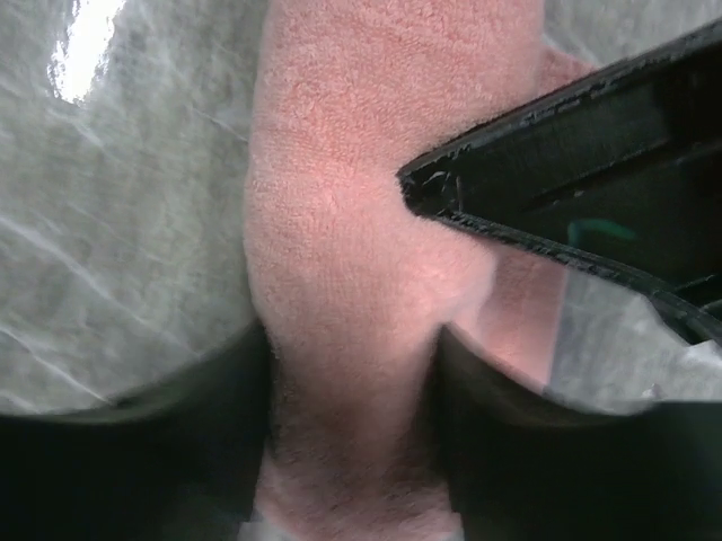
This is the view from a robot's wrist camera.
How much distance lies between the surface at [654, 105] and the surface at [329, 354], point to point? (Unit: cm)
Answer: 10.3 cm
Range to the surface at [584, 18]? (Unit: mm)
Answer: 205 mm
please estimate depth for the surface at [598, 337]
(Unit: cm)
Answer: 24.5 cm
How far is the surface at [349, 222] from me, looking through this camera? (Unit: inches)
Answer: 4.9 in
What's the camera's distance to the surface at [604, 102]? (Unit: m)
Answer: 0.107 m
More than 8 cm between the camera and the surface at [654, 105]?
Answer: yes
